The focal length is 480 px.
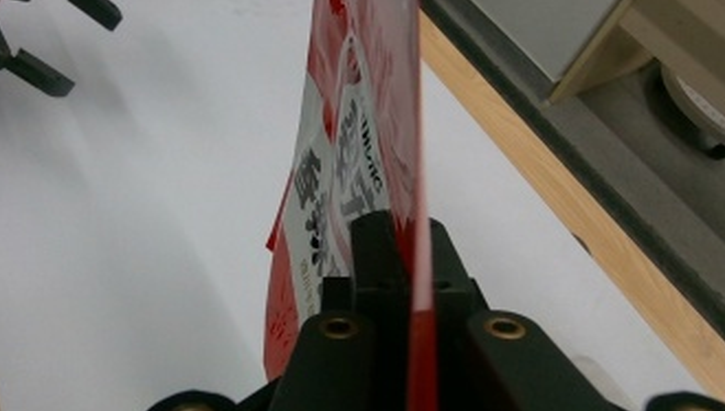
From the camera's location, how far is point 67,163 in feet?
1.307

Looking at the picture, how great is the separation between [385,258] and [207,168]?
373 mm

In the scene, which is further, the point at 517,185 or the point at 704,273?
the point at 704,273

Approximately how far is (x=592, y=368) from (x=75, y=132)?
1.492ft

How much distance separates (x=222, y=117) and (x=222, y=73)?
0.207 feet

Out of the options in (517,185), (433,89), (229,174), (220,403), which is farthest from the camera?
(433,89)

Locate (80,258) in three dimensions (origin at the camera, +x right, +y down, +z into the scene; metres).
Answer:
(-0.215, 0.040, 0.356)

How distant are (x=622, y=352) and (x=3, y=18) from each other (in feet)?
2.217

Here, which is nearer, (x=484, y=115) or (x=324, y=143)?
(x=324, y=143)

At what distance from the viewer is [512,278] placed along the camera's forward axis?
44.6cm

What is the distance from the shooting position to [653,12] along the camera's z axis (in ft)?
4.328

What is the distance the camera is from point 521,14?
1614 millimetres

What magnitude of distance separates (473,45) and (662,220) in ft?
2.791

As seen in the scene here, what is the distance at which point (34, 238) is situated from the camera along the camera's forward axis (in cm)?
35.6

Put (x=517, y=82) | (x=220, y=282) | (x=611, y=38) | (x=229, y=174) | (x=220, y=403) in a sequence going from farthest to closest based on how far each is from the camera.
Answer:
(x=517, y=82) → (x=611, y=38) → (x=229, y=174) → (x=220, y=282) → (x=220, y=403)

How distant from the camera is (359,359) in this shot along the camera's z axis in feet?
0.214

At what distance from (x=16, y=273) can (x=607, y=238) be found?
1.831ft

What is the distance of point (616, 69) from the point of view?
1.724 meters

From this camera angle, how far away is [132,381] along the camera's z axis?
318mm

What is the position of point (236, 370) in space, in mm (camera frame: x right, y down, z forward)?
(-91, 119, 339)

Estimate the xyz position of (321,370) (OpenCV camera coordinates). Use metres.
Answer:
(-0.005, 0.022, 0.063)

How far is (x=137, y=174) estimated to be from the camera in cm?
40.9

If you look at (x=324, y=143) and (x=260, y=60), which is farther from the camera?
(x=260, y=60)
